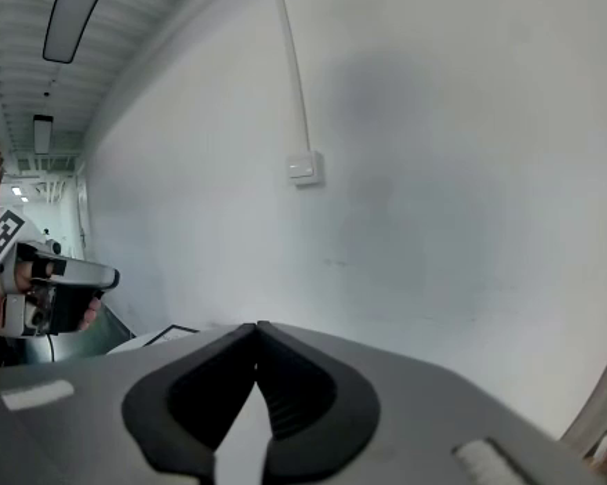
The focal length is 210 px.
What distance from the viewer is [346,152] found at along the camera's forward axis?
515 millimetres

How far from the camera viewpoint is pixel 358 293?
57.7cm

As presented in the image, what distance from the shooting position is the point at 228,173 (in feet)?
2.266

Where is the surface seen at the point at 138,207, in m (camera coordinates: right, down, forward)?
(-1.052, -0.205, 1.070)

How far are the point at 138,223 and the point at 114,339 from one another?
6.557ft

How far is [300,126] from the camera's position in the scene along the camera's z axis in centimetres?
54.6

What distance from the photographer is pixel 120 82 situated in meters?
1.001

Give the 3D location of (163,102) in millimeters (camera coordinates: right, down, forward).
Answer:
(-707, -734, 787)

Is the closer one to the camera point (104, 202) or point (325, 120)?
point (325, 120)

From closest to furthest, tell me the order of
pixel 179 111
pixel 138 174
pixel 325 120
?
pixel 325 120
pixel 179 111
pixel 138 174

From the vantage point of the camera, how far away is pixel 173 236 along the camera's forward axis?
3.033 ft

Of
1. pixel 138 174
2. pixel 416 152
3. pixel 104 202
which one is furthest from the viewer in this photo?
pixel 104 202

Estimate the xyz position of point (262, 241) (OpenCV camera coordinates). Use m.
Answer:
(-0.136, -0.003, 0.685)

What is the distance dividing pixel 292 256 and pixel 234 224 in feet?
0.828

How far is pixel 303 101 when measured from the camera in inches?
20.66

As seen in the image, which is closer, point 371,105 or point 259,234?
point 371,105

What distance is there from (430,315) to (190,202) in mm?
948

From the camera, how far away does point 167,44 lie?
70.1 cm

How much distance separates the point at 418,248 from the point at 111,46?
7.066 ft

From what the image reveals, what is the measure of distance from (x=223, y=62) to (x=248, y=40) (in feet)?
0.445

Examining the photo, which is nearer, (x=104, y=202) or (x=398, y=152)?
(x=398, y=152)

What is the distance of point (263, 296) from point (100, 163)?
7.286 feet

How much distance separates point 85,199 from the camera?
74.43 inches
